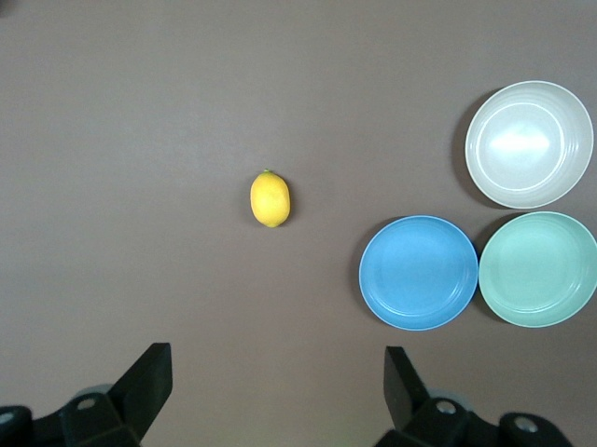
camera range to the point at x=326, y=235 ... 622 millimeters
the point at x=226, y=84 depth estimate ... 591 millimeters
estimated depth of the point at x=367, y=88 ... 584 millimeters
